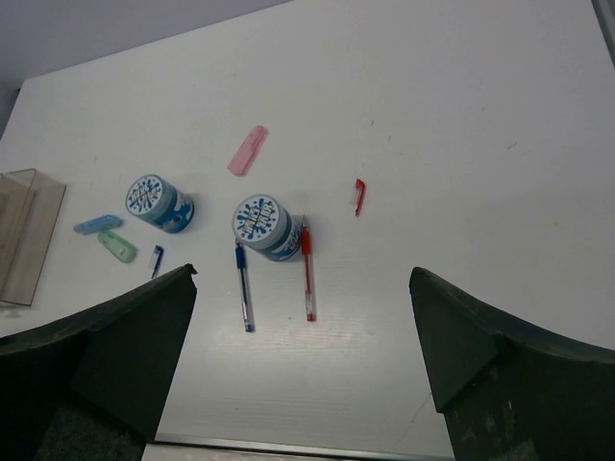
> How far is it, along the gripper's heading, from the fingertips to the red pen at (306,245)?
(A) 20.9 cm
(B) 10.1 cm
(A)
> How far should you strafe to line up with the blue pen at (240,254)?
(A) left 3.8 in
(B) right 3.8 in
(A)
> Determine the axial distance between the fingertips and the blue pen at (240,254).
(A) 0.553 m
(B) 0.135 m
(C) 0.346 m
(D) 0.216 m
(D)
